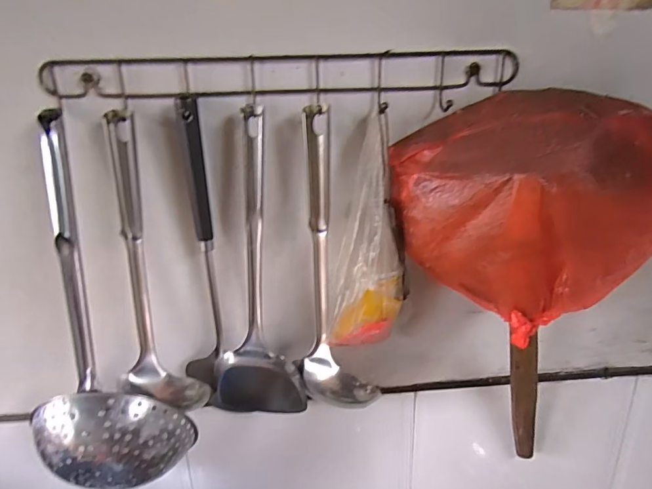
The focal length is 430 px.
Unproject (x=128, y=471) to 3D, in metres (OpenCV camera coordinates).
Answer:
(-0.205, 0.236, 0.443)

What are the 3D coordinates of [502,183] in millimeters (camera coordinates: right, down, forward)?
(151, -52, 364)

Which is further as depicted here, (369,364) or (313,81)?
(369,364)

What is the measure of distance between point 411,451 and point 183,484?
30.3 cm

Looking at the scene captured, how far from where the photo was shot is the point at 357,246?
43.1 cm

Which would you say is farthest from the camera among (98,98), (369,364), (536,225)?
(369,364)

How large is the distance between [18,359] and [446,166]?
53.2 cm

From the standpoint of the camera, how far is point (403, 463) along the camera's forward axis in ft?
1.887

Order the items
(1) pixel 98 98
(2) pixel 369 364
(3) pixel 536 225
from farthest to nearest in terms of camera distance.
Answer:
(2) pixel 369 364
(1) pixel 98 98
(3) pixel 536 225

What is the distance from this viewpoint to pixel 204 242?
442mm

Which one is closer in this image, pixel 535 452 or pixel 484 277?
pixel 484 277

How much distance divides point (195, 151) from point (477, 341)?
397mm

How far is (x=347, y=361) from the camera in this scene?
0.534 m

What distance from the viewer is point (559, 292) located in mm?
407

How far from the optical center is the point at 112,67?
405mm

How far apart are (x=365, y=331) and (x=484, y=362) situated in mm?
191

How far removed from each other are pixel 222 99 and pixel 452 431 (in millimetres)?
503

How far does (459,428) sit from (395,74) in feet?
1.496

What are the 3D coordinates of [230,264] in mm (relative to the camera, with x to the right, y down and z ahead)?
(-108, 23, 482)

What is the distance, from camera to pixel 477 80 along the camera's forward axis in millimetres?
433

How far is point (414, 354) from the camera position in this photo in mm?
533

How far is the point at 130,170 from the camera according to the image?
1.330 ft

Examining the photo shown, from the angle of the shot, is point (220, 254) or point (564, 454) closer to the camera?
point (220, 254)
